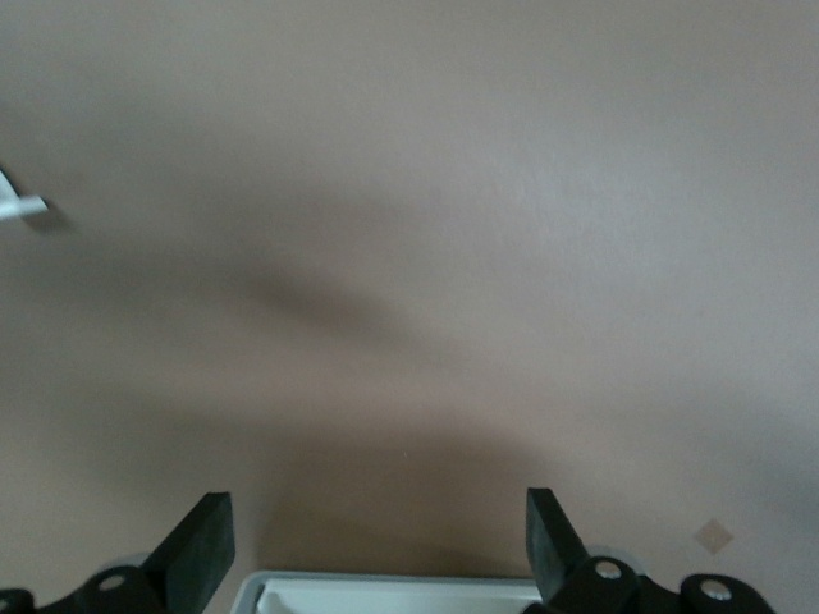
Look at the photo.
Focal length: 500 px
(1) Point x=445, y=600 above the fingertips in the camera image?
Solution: No.
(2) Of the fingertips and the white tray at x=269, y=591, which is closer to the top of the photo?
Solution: The fingertips.
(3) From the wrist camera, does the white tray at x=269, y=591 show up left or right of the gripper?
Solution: Left.
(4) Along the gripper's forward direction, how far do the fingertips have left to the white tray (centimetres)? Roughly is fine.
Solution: About 21 centimetres.
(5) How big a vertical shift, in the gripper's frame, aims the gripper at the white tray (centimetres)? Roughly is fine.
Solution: 18 centimetres down.
